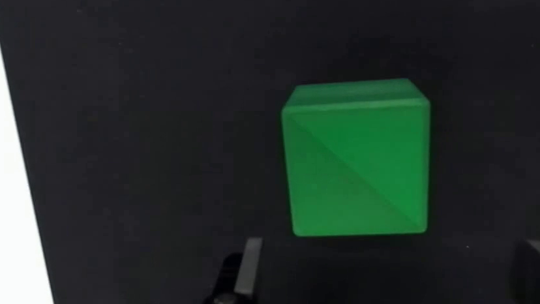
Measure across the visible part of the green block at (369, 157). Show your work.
True span ≈ 5.0 cm
Opposite edges: (285, 160), (429, 156)
Span in pixels = √((429 − 285)² + (160 − 156)²) = 144 px
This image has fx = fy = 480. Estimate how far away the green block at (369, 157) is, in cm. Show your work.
Distance from the camera = focal length × true span / span in pixels = 480 × 5.0 / 144 = 16.7 cm
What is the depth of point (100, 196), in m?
0.248
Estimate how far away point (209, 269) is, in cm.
26.1
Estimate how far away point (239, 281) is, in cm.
13.3
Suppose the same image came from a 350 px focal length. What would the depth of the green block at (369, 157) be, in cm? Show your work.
Distance from the camera = focal length × true span / span in pixels = 350 × 5.0 / 144 = 12.2 cm
